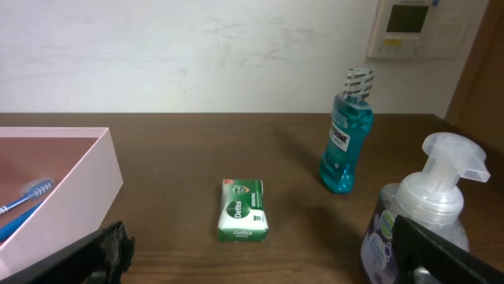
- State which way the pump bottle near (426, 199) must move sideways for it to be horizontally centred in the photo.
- Left
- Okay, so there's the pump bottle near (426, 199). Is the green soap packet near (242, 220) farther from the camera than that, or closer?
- Farther
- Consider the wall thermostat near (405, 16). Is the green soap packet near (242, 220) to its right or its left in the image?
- Left
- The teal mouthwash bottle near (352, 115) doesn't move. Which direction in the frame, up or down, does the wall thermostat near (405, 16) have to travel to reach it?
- Down
